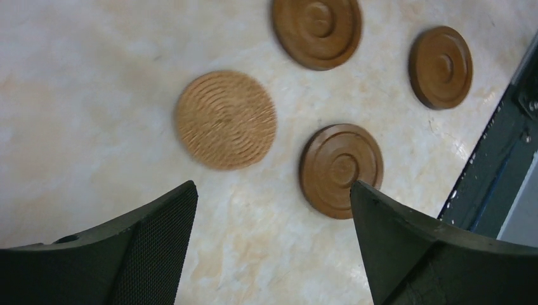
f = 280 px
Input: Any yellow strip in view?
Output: No.
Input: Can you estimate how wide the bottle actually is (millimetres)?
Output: Not in this picture.
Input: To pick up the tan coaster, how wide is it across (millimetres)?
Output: Roughly 100 millimeters.
